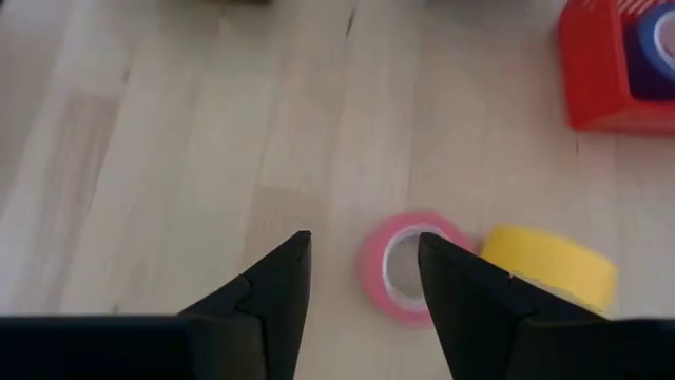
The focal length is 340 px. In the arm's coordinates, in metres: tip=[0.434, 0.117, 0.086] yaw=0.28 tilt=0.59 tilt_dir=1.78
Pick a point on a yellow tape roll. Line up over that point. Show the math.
Yellow tape roll: pixel (533, 253)
Going straight down, the gripper lands at: (347, 258)
Offset right in the image ~ 0.089 m
Offset up in the image ~ 0.001 m
Image right, in the arm's axes = (cos(yaw), sin(yaw)) = (cos(0.28), sin(0.28)) = (0.961, 0.276)
Image up, in the arm's axes = (-sin(yaw), cos(yaw)) = (-0.276, 0.961)
Move = offset right * image right + offset up * image up = 0.089 * (0.961, 0.276) + 0.001 * (-0.276, 0.961) = (0.085, 0.026) m
Target = tip + move = (0.434, 0.117) + (0.085, 0.026) = (0.519, 0.143) m
Distance to move = sqrt(0.085**2 + 0.026**2) = 0.089 m
Lined up before the move (within 0.02 m)? 0.089 >= 0.02, so no
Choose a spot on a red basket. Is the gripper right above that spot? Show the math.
Red basket: pixel (603, 107)
Going straight down, the gripper lands at: (347, 258)
Offset right in the image ~ 0.151 m
Offset up in the image ~ 0.087 m
Image right, in the arm's axes = (cos(yaw), sin(yaw)) = (cos(0.28), sin(0.28)) = (0.961, 0.276)
Image up, in the arm's axes = (-sin(yaw), cos(yaw)) = (-0.276, 0.961)
Move = offset right * image right + offset up * image up = 0.151 * (0.961, 0.276) + 0.087 * (-0.276, 0.961) = (0.121, 0.125) m
Target = tip + move = (0.434, 0.117) + (0.121, 0.125) = (0.555, 0.242) m
Distance to move = sqrt(0.121**2 + 0.125**2) = 0.174 m
Lined up (within 0.02 m)? 0.174 >= 0.02, so no
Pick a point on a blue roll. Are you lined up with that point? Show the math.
Blue roll: pixel (648, 36)
Going straight down, the gripper lands at: (347, 258)
Offset right in the image ~ 0.193 m
Offset up in the image ~ 0.138 m
Image right, in the arm's axes = (cos(yaw), sin(yaw)) = (cos(0.28), sin(0.28)) = (0.961, 0.276)
Image up, in the arm's axes = (-sin(yaw), cos(yaw)) = (-0.276, 0.961)
Move = offset right * image right + offset up * image up = 0.193 * (0.961, 0.276) + 0.138 * (-0.276, 0.961) = (0.147, 0.186) m
Target = tip + move = (0.434, 0.117) + (0.147, 0.186) = (0.581, 0.303) m
Distance to move = sqrt(0.147**2 + 0.186**2) = 0.237 m
Lined up (within 0.02 m)? 0.237 >= 0.02, so no
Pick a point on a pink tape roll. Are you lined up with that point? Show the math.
Pink tape roll: pixel (404, 307)
Going straight down, the gripper lands at: (347, 258)
Offset right in the image ~ 0.033 m
Offset up in the image ~ -0.028 m
Image right, in the arm's axes = (cos(yaw), sin(yaw)) = (cos(0.28), sin(0.28)) = (0.961, 0.276)
Image up, in the arm's axes = (-sin(yaw), cos(yaw)) = (-0.276, 0.961)
Move = offset right * image right + offset up * image up = 0.033 * (0.961, 0.276) + (-0.028) * (-0.276, 0.961) = (0.039, -0.018) m
Target = tip + move = (0.434, 0.117) + (0.039, -0.018) = (0.473, 0.099) m
Distance to move = sqrt(0.039**2 + (-0.018)**2) = 0.043 m
Lined up (within 0.02 m)? 0.043 >= 0.02, so no
